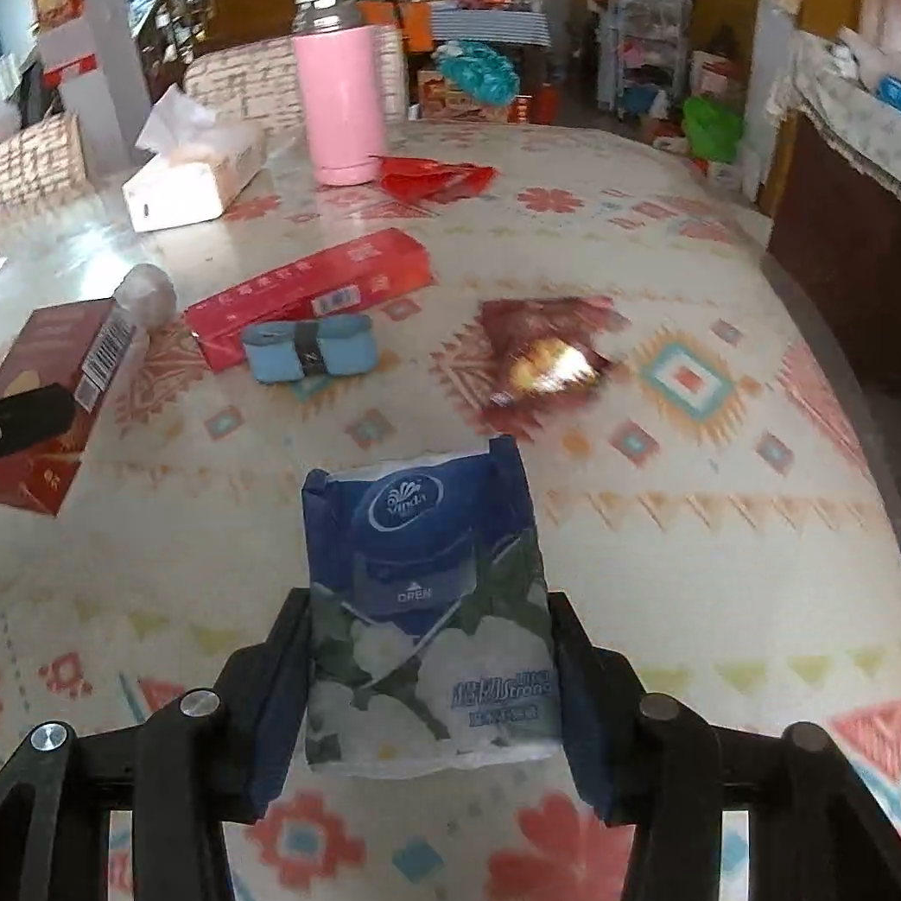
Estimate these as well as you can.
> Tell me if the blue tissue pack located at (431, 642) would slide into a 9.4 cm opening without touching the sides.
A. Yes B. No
A
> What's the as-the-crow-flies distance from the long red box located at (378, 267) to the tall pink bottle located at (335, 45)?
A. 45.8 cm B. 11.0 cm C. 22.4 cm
C
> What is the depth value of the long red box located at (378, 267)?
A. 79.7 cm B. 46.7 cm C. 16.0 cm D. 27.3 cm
D
